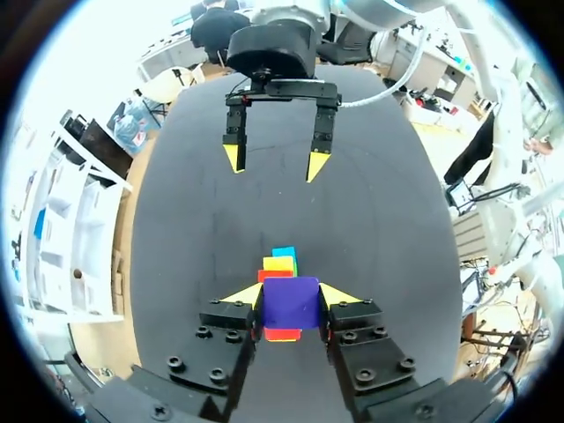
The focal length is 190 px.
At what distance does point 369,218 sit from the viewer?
0.963 feet

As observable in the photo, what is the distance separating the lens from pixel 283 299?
0.314 feet

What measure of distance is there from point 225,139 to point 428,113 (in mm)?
1966

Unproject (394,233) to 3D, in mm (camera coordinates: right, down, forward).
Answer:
(178, 30, 283)

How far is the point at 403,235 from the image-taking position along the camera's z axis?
11.03 inches

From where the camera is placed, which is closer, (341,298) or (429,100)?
(341,298)

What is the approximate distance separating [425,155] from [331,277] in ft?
1.157

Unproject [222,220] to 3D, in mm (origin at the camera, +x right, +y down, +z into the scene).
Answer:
(-116, 9, 302)

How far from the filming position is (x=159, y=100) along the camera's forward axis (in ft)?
3.444

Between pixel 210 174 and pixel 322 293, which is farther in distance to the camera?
pixel 210 174

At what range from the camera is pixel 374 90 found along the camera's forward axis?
0.415 metres

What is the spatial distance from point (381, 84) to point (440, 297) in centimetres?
60.4

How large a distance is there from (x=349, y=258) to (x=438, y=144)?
6.110 ft

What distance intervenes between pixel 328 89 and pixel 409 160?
280 millimetres

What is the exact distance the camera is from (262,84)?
0.173m

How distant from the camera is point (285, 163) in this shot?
0.334m

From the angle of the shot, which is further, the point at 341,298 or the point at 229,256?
the point at 229,256

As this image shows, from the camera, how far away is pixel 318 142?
7.19 inches

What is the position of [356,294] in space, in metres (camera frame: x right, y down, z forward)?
(0.101, 0.122, 0.254)

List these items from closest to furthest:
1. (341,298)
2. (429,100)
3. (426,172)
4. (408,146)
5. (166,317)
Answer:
(341,298)
(166,317)
(426,172)
(408,146)
(429,100)

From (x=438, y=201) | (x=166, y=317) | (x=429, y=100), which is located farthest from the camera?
(x=429, y=100)

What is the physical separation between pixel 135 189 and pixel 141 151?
0.498 meters

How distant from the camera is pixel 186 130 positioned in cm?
38.5
